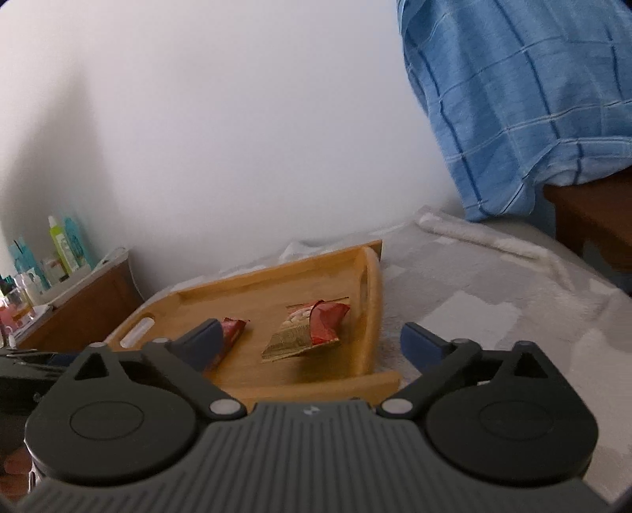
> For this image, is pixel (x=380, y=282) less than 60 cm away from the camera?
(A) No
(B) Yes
B
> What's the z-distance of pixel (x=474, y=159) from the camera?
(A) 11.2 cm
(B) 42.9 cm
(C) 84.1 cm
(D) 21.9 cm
B
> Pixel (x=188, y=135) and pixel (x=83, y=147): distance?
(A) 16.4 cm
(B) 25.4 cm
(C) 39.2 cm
C
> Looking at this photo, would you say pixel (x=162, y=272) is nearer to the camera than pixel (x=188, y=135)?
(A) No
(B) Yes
A
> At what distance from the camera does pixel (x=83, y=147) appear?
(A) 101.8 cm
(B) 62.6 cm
B
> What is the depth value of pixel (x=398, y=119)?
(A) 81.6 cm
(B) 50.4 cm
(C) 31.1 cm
B
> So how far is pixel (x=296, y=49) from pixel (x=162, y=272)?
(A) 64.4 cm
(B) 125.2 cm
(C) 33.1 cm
A
